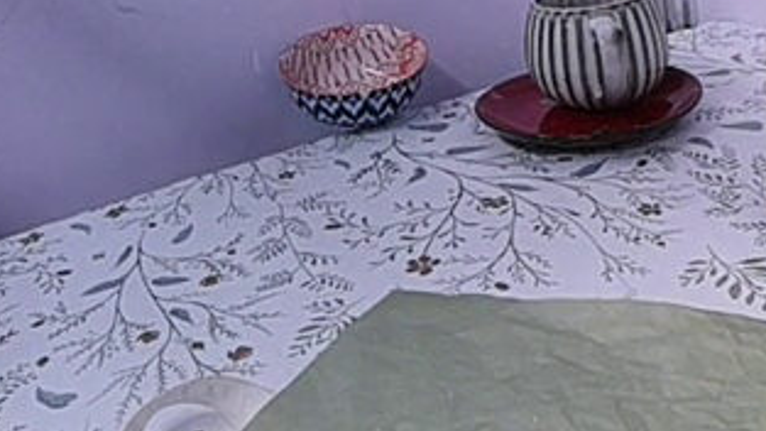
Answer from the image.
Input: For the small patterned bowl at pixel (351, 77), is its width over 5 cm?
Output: yes
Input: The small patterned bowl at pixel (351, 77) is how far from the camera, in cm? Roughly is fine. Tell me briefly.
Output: Roughly 64 cm from the viewpoint.
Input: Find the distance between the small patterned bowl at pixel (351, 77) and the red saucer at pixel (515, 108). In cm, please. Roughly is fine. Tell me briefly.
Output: Roughly 14 cm.
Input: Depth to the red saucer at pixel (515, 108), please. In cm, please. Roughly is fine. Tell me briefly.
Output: Approximately 57 cm.
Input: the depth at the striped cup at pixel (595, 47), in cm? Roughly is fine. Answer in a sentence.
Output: It's 51 cm away.
